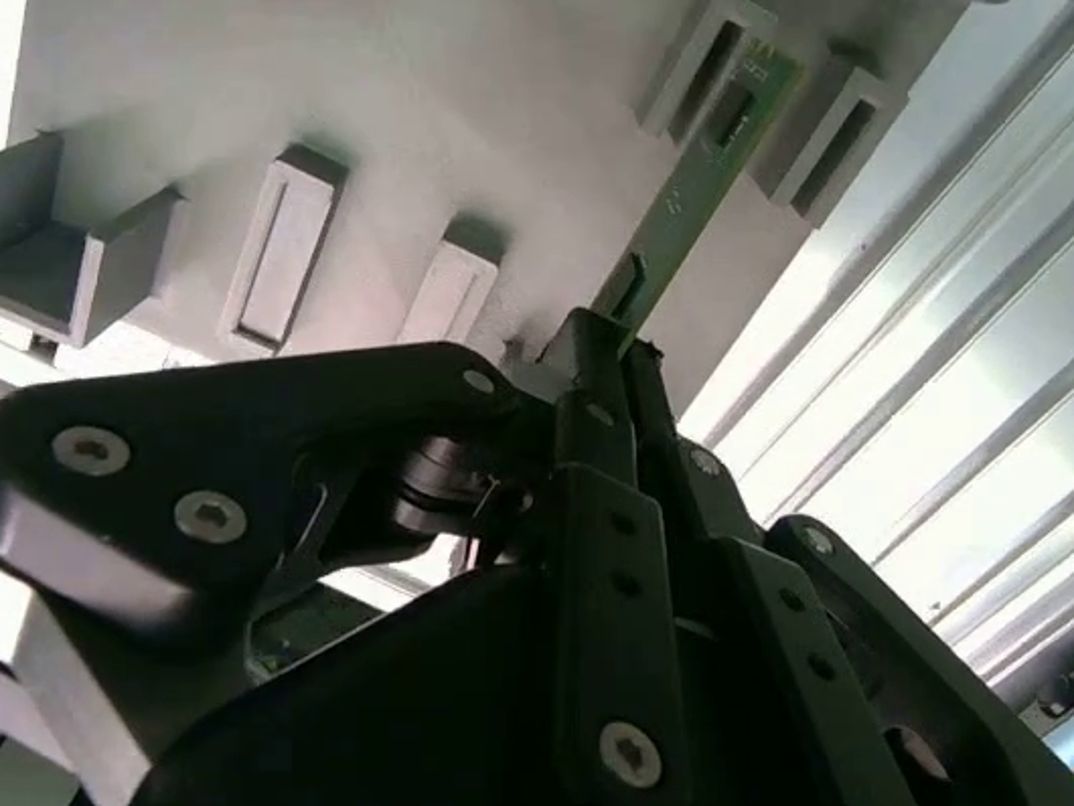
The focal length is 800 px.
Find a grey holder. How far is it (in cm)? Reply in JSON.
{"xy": [57, 278], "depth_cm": 21.2}
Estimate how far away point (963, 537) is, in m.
0.283
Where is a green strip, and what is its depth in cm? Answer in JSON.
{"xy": [750, 100], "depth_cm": 14.9}
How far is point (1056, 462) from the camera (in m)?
0.265
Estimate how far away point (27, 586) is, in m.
0.068
